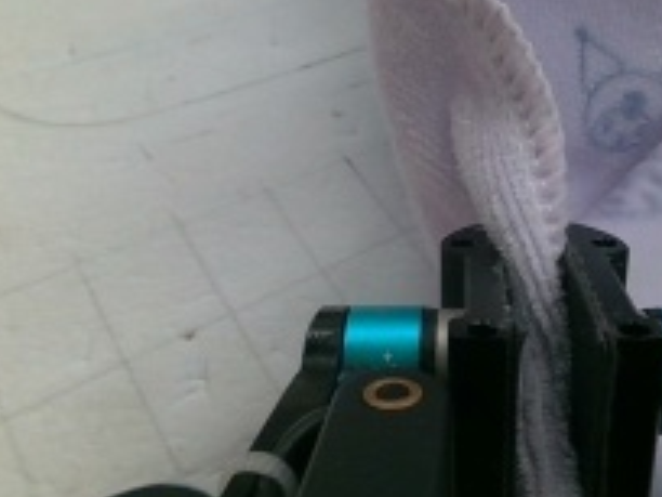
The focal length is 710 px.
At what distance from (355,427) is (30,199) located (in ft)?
0.359

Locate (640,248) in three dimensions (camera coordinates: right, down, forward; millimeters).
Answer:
(69, 0, 147)

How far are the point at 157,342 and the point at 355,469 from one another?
8.0cm

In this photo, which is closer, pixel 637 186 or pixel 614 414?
pixel 614 414

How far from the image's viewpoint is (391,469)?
6.1 centimetres

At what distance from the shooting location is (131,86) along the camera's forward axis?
0.175m

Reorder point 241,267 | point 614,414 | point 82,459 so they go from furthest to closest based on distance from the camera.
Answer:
point 241,267 → point 82,459 → point 614,414

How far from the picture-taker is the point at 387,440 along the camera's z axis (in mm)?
65

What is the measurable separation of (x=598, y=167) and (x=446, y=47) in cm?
6.6

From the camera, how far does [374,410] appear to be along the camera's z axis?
0.228ft

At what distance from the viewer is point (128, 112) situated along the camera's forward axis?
17.0cm

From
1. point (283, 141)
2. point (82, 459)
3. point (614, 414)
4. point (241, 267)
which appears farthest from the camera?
point (283, 141)

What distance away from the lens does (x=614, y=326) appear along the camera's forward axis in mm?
75

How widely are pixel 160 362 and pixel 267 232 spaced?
0.034 m

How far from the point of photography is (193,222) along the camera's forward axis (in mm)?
151

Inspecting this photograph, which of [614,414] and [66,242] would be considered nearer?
[614,414]

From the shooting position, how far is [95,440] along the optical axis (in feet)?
0.406

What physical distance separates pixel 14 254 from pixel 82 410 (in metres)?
0.037

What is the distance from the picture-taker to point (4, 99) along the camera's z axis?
0.560 feet

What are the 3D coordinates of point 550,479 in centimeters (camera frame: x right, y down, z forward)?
(2.8, 3.0, 8.8)

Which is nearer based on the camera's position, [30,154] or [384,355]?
[384,355]

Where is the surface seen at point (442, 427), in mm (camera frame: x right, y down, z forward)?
(11, 17, 66)

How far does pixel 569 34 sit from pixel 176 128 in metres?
0.093
